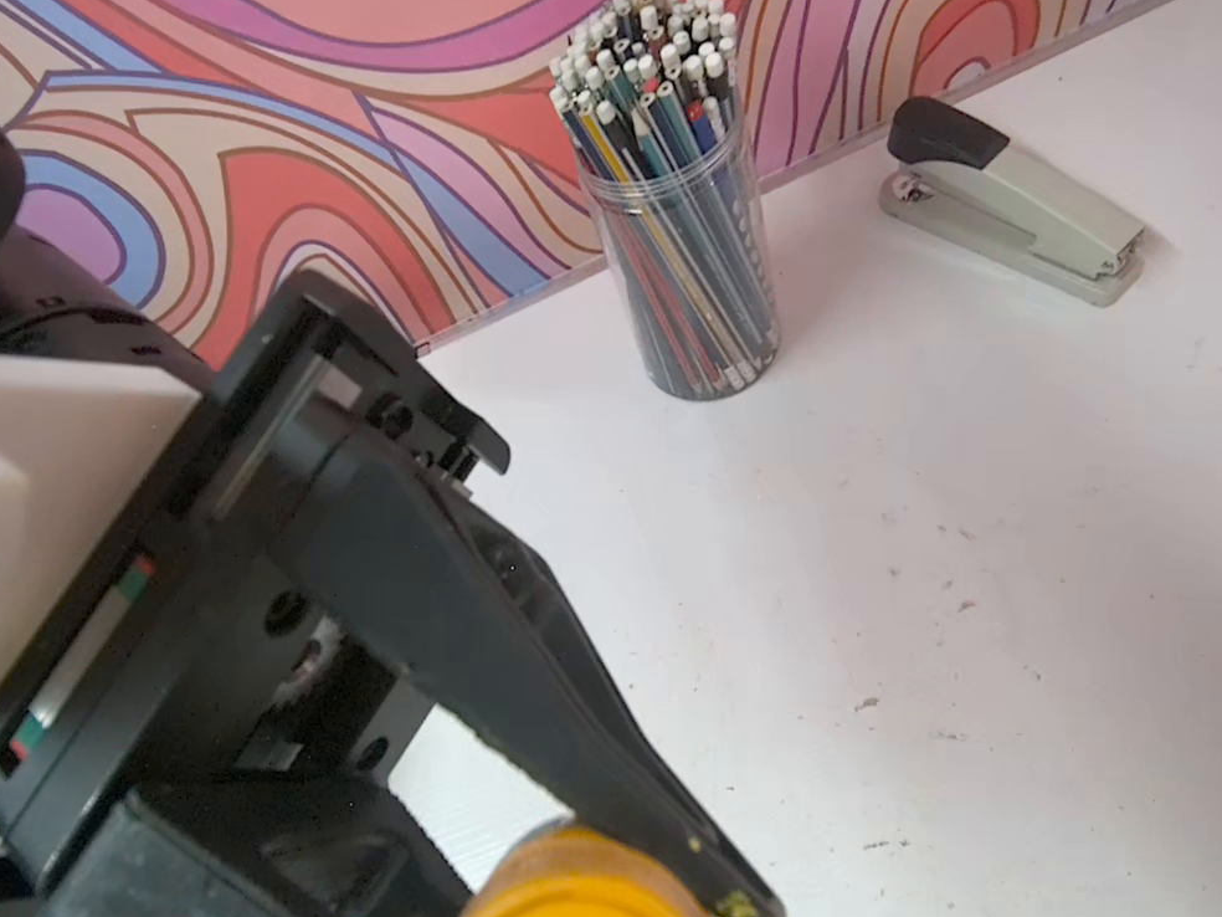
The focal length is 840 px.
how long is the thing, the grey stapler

Approx. 5.7 in

